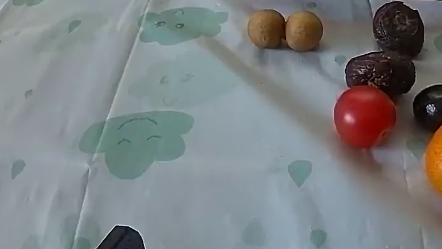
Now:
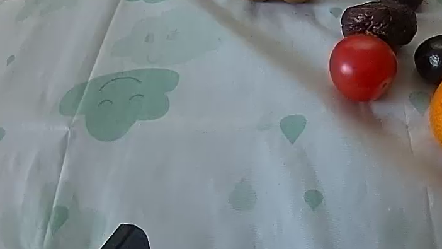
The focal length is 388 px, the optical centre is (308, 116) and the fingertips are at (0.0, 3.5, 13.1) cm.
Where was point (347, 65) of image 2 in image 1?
[350, 115]
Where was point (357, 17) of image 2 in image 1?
[360, 69]
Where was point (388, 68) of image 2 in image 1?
[387, 118]
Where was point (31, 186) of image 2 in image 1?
[52, 218]
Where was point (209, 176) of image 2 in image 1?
[223, 215]
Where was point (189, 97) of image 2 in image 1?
[203, 139]
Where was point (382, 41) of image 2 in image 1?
[382, 93]
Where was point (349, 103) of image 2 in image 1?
[352, 149]
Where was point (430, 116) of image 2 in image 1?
[425, 162]
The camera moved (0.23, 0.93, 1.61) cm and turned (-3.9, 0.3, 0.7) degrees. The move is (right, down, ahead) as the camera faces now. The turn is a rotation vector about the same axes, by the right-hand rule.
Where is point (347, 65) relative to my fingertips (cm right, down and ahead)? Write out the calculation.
Same point in image 1: (350, 115)
Lens distortion: small
Without the rotation = (350, 115) rotated by (3.9, -0.3, -0.7) degrees = (348, 88)
Disparity in y = 88 - 65 = 23 px
Pixels from centre = 88 - 116 = -28 px
Depth = (focal length * move down - pixels from centre * move ahead) / disparity = (388 * 0.93 - (-28) * 1.61) / 23 = (360.84 - (-45.08)) / 23 = 405.92 / 23 = 17.6 cm
Right of the camera = (x - centre x) * depth / focal length = (347 - 308) * 17.6 / 388 = 1.8 cm
Down from the camera = (y - centre y) * depth / focal length = (65 - 116) * 17.6 / 388 = -2.3 cm
From the fingertips = (right, down, depth) - fingertips = (1.8, -2.3, 17.6) - (0.0, 3.5, 13.1) = (1.8, -5.8, 4.5) cm
Is that point where the fingertips would close? no
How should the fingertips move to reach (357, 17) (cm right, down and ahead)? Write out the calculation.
Same point in image 1: (360, 69)
Lens distortion: too large to triangulate
Depth by eye ~ 18.2 cm
Right of the camera ~ 2.4 cm
Down from the camera ~ -4.8 cm
From the fingertips = (right, down, depth) - fingertips = (2.4, -4.8, 18.2) - (0.0, 3.5, 13.1) = (2.4, -8.3, 5.1) cm
Is that point where the fingertips would close? no
